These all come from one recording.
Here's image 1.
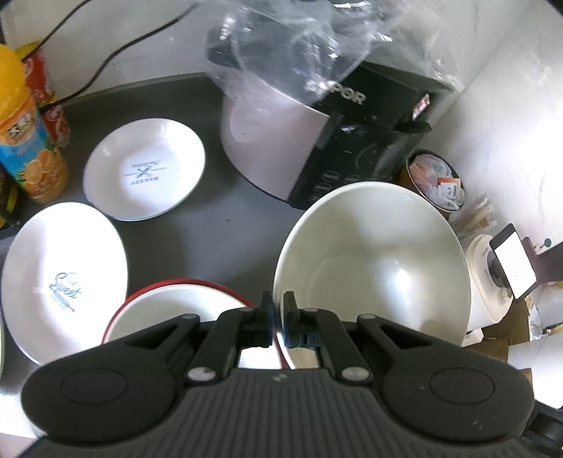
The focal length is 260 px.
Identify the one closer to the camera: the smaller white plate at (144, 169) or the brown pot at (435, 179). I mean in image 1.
the smaller white plate
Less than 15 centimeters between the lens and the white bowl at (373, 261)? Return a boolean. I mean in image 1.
false
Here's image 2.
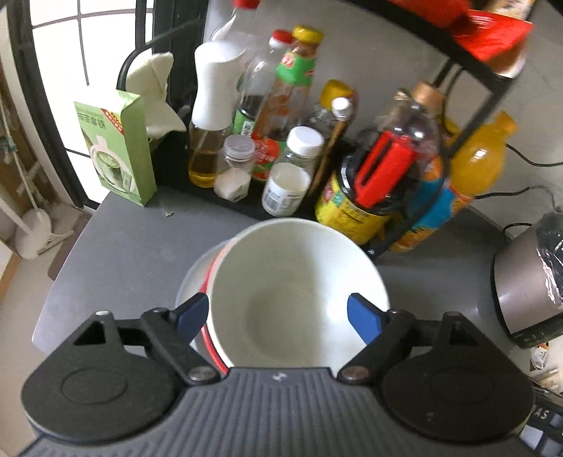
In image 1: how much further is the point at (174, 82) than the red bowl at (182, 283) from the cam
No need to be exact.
15 centimeters
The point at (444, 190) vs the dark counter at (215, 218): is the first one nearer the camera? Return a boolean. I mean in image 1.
false
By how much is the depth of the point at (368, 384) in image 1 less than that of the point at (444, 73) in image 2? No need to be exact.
22 centimeters
